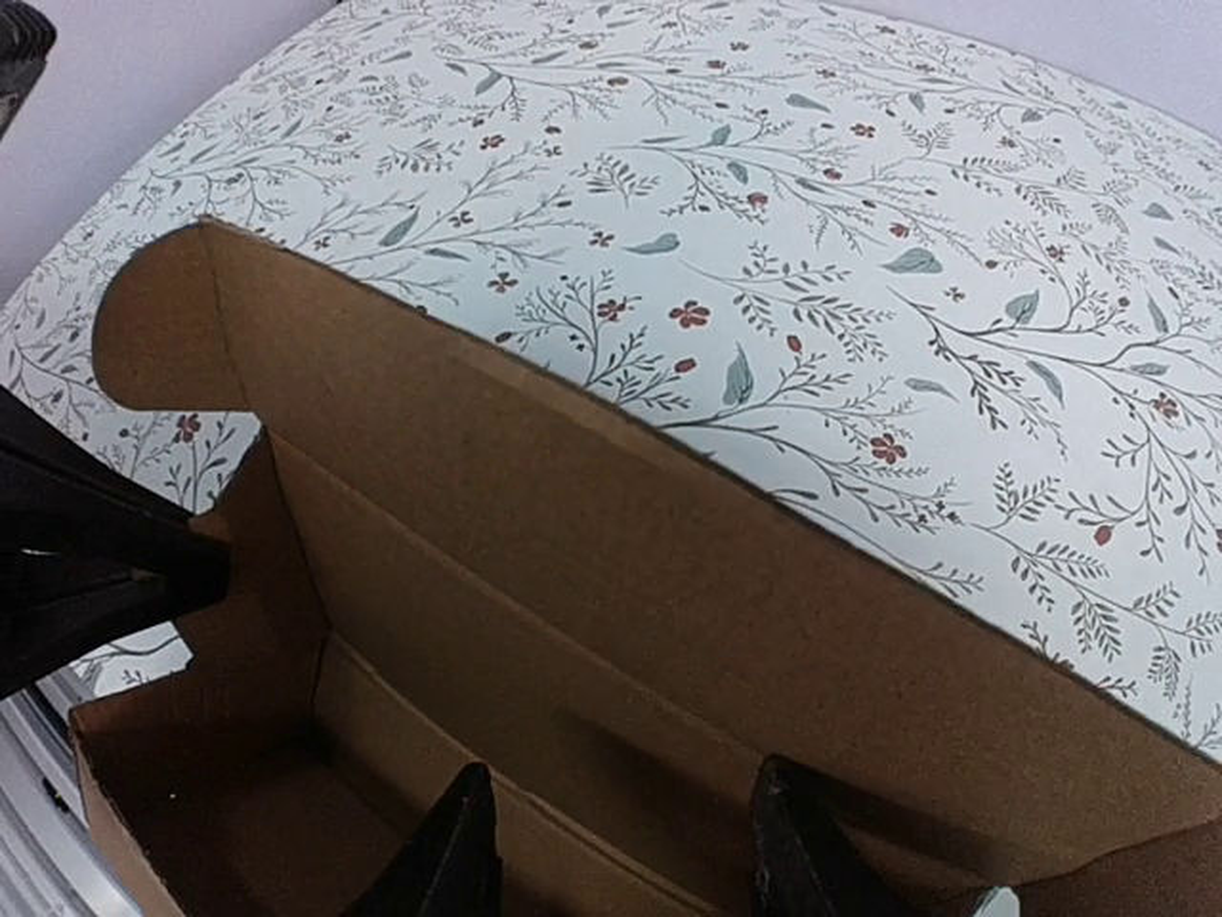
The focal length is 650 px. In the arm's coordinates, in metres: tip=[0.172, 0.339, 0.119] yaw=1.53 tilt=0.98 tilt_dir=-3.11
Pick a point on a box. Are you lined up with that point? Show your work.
Box: pixel (489, 572)
Going straight down, the gripper lands at: (635, 793)
Error right in the image ≈ -0.019 m
Error up in the image ≈ 0.034 m
Image right, in the arm's axes = (cos(yaw), sin(yaw)) = (cos(1.53), sin(1.53)) = (0.041, 0.999)
Image up, in the arm's axes = (-sin(yaw), cos(yaw)) = (-0.999, 0.041)
Move = error right × image right + error up × image up = -0.019 × (0.041, 0.999) + 0.034 × (-0.999, 0.041) = (-0.035, -0.018) m
Target = tip + move = (0.172, 0.339) + (-0.035, -0.018) = (0.137, 0.321) m
Distance to move = √((-0.035)² + (-0.018)²) = 0.039 m
Lined up (within 0.02 m)? 0.039 ≥ 0.02, so no
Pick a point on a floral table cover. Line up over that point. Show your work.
Floral table cover: pixel (892, 266)
Going straight down, the gripper lands at: (635, 793)
Error right in the image ≈ 0.129 m
Error up in the image ≈ 0.226 m
Image right, in the arm's axes = (cos(yaw), sin(yaw)) = (cos(1.53), sin(1.53)) = (0.041, 0.999)
Image up, in the arm's axes = (-sin(yaw), cos(yaw)) = (-0.999, 0.041)
Move = error right × image right + error up × image up = 0.129 × (0.041, 0.999) + 0.226 × (-0.999, 0.041) = (-0.220, 0.138) m
Target = tip + move = (0.172, 0.339) + (-0.220, 0.138) = (-0.048, 0.477) m
Distance to move = √((-0.220)² + 0.138²) = 0.260 m
Lined up already (within 0.02 m)? 0.260 ≥ 0.02, so no
